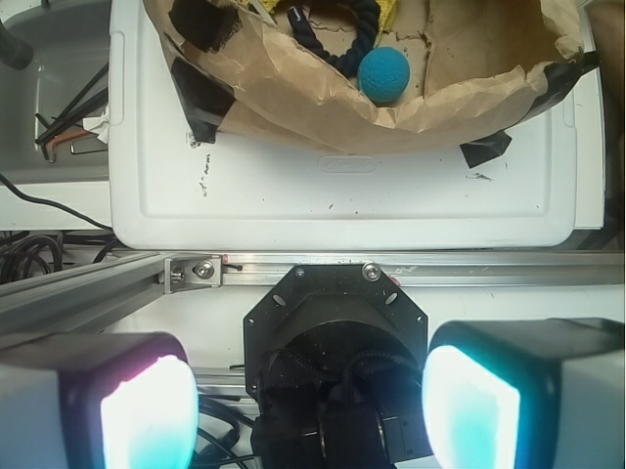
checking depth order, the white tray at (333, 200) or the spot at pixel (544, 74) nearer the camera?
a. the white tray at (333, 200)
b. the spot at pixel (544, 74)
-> b
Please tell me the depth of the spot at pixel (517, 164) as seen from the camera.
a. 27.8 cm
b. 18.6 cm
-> a
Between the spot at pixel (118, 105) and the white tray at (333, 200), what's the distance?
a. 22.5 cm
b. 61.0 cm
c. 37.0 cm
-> a
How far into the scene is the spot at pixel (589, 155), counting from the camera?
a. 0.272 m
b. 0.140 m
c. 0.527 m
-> a
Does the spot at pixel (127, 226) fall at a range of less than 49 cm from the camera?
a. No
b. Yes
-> b
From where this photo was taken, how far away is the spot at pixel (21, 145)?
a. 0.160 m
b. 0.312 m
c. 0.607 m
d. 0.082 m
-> b
